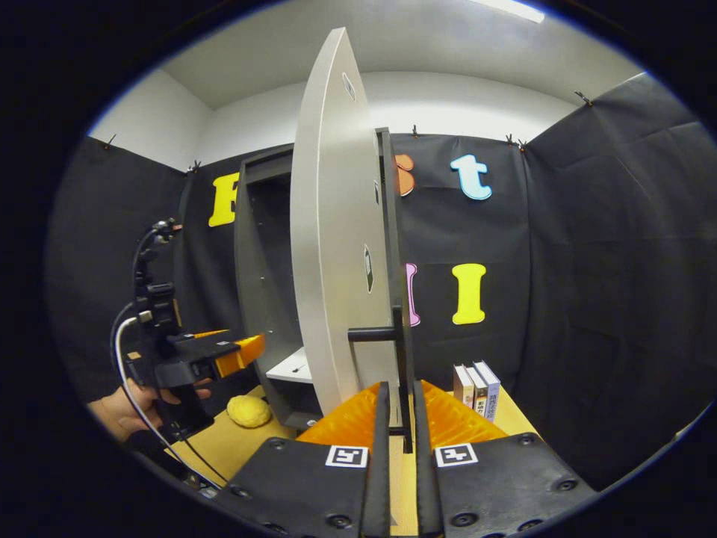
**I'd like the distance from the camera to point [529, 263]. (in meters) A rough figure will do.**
0.46 meters

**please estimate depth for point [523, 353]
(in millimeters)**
448 millimeters

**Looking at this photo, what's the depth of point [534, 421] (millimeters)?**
343 millimeters

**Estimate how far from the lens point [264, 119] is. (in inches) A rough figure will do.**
24 inches

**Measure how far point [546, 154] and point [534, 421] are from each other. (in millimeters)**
722 millimeters

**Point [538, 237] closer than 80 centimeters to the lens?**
yes

